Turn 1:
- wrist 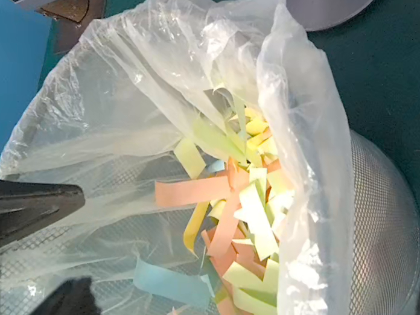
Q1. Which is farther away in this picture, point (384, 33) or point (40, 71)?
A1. point (40, 71)

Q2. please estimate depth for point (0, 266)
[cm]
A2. 29.0 centimeters

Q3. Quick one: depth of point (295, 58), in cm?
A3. 17.4 centimeters

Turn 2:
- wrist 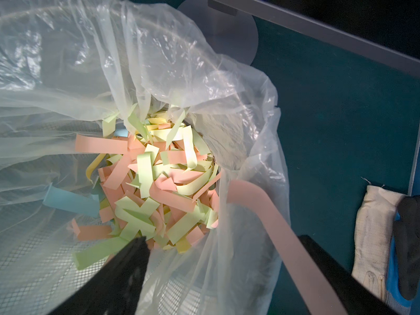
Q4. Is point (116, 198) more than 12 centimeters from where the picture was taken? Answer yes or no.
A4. yes

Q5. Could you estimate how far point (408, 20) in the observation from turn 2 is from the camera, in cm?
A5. 15.3 centimeters

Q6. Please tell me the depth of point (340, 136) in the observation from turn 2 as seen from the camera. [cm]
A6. 38.7 centimeters

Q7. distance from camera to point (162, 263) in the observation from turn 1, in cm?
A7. 37.8 centimeters

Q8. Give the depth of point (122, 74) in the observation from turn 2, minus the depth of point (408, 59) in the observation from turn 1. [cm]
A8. -24.0 centimeters

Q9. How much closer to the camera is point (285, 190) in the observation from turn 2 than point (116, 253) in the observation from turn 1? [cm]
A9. 24.0 centimeters

